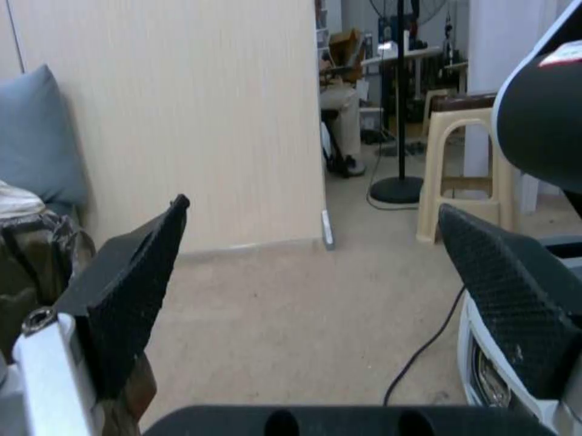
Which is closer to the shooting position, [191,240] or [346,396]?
[346,396]

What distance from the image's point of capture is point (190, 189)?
1340mm

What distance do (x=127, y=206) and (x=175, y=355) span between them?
74.9cm

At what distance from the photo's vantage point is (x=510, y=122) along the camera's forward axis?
43.7cm

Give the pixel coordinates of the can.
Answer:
[24,267]

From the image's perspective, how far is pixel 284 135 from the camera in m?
1.297

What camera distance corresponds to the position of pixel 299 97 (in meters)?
1.266

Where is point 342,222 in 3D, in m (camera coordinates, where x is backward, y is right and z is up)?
(-1.520, 0.255, -0.020)

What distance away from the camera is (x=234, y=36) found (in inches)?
47.66

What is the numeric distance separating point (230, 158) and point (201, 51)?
350 millimetres

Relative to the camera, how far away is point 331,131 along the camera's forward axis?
2.122 meters

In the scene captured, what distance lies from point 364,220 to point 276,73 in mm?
697

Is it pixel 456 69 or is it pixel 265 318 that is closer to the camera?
pixel 265 318

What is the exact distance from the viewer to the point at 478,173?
1.460 m

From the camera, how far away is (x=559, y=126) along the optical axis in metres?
0.355

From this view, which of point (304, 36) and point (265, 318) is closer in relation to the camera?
point (265, 318)

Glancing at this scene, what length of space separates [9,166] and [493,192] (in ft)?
6.195

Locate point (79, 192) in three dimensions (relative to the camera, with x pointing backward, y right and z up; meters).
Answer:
(-1.274, -0.934, 0.080)
